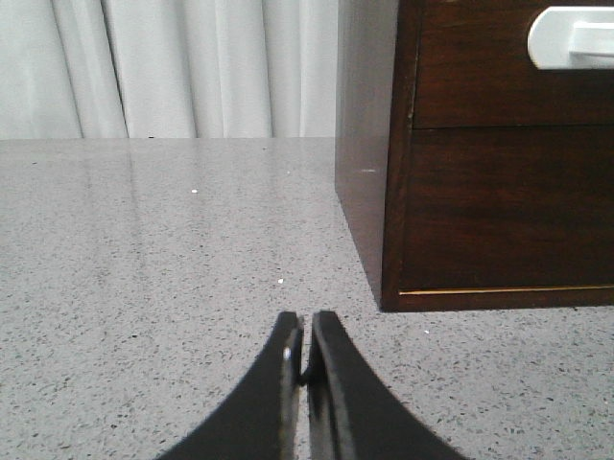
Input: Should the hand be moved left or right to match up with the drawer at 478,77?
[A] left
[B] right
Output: B
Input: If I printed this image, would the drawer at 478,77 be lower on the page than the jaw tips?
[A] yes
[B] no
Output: B
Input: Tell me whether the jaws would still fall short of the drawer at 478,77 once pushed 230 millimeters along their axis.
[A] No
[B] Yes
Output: A
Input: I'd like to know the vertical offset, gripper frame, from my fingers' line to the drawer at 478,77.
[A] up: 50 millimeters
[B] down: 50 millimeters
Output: A
